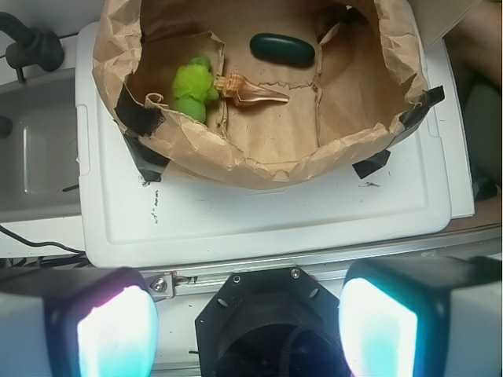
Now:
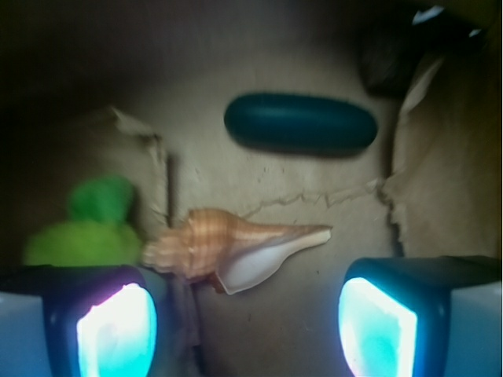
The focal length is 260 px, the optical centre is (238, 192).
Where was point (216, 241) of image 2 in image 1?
[239, 79]
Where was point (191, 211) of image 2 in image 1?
[231, 72]
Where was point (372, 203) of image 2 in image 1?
[310, 91]
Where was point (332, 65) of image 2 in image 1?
[303, 28]
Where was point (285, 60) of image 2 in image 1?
[281, 24]
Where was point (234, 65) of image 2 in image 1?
[258, 23]
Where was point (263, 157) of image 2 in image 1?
[264, 64]
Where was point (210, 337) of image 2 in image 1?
[229, 131]
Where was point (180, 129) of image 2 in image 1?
[230, 47]
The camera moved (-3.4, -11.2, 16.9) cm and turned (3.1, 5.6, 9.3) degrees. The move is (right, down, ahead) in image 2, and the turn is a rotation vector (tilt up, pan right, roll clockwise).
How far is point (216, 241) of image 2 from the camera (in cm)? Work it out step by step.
Same point in image 1: (239, 79)
Lens distortion: small
Without the rotation = (239, 79) rotated by (-3.1, -5.6, -9.3) degrees = (197, 98)
Parallax in y = 98 − 241 = -143 px
Pixels from centre = 98 − 192 = -94 px
Depth = (focal length × move down − pixels from centre × move ahead) / parallax = (260 × (-11.2) − (-94) × 16.9) / (-143) = (-2912 − (-1588.6)) / (-143) = -1323.4 / (-143) = 9.3 cm
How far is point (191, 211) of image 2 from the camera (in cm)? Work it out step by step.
Same point in image 1: (231, 72)
Lens distortion: small
Without the rotation = (231, 72) rotated by (-3.1, -5.6, -9.3) degrees = (188, 92)
Parallax in y = 92 − 211 = -119 px
Pixels from centre = 92 − 192 = -100 px
Depth = (focal length × move down − pixels from centre × move ahead) / parallax = (260 × (-11.2) − (-100) × 16.9) / (-119) = (-2912 − (-1690)) / (-119) = -1222 / (-119) = 10.3 cm
